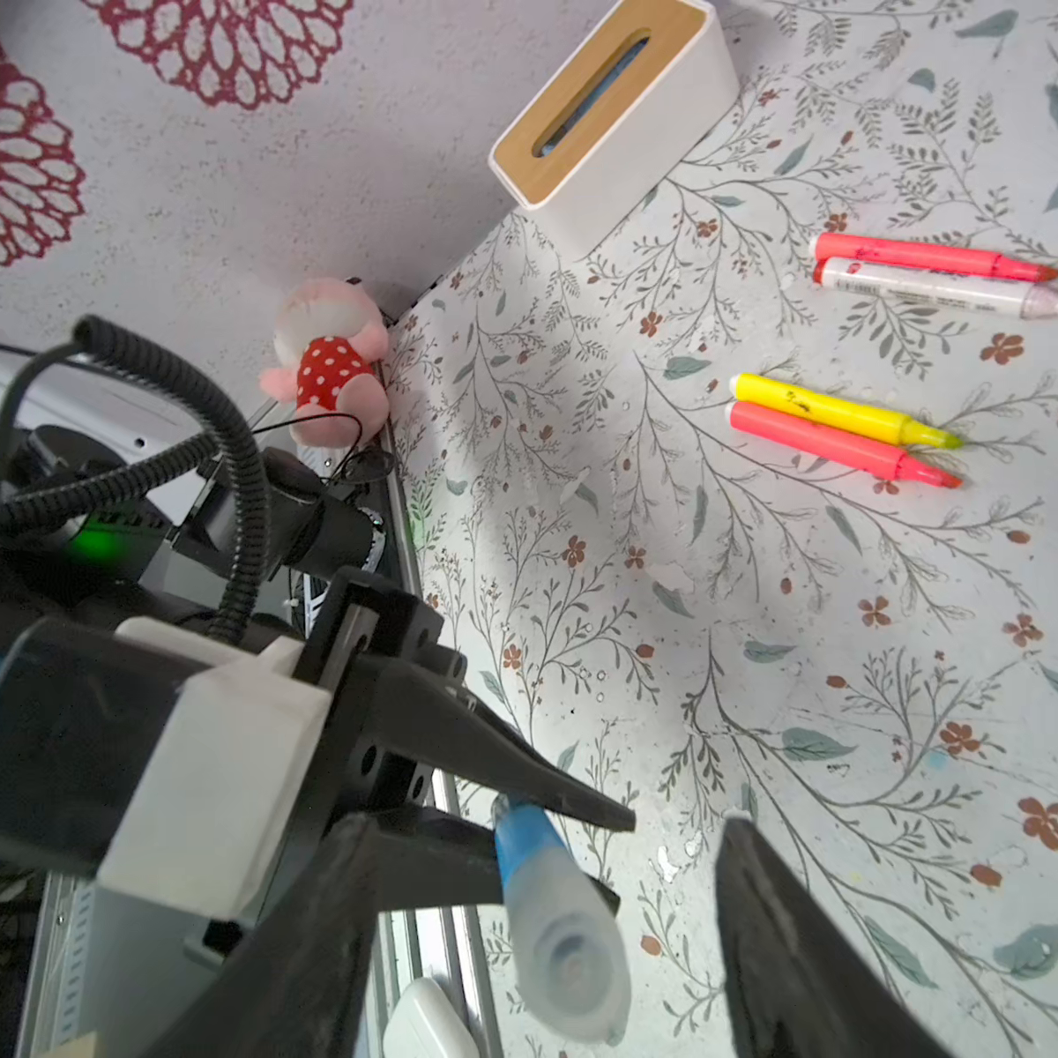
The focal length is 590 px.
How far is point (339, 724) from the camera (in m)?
0.158
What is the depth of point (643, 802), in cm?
31.1
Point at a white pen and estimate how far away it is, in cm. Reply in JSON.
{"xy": [1014, 299], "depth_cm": 28.1}
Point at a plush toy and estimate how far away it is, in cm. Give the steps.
Location: (332, 336)
Edge pixels: (323, 446), (327, 278)
Size in the image = √((327 - 323)² + (446 - 278)²) = 168 px
Actual size ≈ 16.8 cm
Distance from the camera = focal length × actual size / size in the image = 590 × 16.8 / 168 = 59.0 cm
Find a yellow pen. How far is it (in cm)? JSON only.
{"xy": [867, 420], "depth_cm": 30.0}
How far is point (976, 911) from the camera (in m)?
0.226
